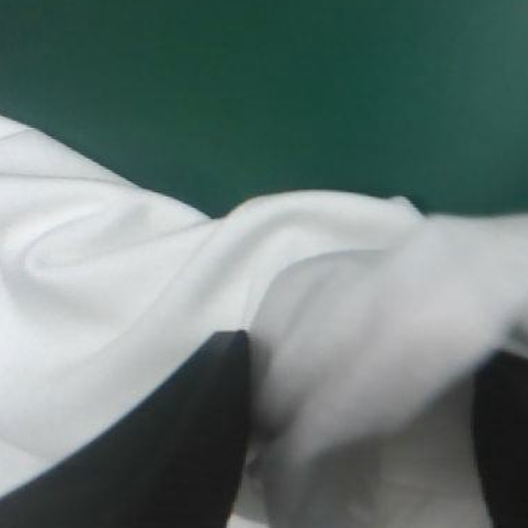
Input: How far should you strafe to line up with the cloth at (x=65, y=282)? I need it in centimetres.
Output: 7.0 cm left.
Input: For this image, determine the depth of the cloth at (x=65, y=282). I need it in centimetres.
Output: 16.4 cm.
